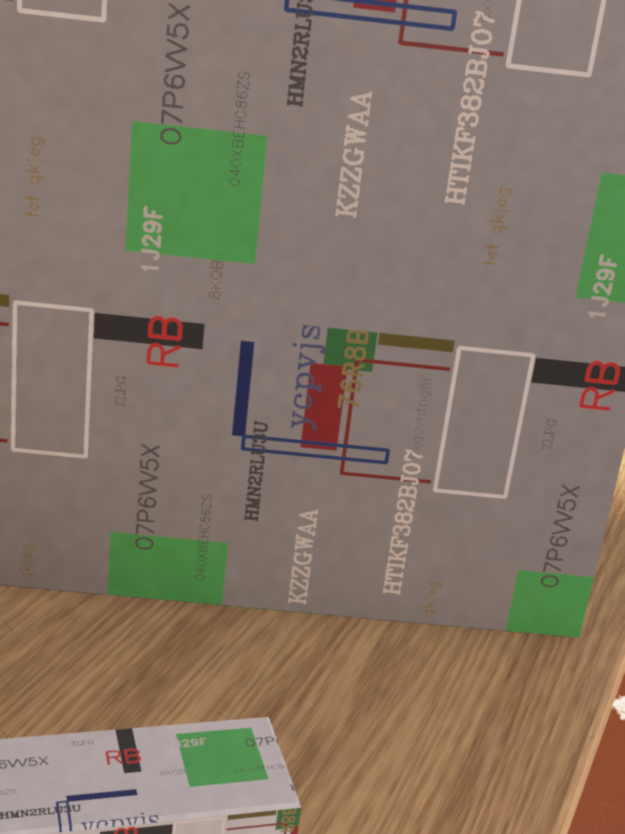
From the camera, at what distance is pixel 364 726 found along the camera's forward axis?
403 millimetres

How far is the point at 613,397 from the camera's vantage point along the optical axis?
0.418 m

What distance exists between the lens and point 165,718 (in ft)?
1.297

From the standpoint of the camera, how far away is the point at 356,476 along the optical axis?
16.93 inches

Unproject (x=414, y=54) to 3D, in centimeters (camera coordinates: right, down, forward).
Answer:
(2.9, -10.2, 37.2)

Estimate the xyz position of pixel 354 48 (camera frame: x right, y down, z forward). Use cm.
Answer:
(1.2, -10.4, 37.1)

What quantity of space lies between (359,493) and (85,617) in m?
0.100

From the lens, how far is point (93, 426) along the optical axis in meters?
0.422

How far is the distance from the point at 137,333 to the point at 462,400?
0.343 feet

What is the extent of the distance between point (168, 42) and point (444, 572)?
0.195 metres

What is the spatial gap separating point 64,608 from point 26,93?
169 mm

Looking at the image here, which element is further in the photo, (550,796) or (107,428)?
(107,428)

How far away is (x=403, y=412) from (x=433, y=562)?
5.7 cm

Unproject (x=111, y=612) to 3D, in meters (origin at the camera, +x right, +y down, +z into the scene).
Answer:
(-0.068, 0.065, 0.442)

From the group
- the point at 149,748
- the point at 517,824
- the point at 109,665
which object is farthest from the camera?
the point at 109,665

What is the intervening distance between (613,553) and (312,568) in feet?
0.448

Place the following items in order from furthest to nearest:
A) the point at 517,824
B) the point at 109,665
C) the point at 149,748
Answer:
the point at 109,665
the point at 517,824
the point at 149,748

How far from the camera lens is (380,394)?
0.418m

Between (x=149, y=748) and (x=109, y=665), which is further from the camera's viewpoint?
(x=109, y=665)

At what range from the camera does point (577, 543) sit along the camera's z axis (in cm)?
44.1

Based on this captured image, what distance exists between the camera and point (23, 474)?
42.9 centimetres

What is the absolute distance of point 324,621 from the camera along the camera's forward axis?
0.451 metres

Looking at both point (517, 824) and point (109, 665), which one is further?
point (109, 665)
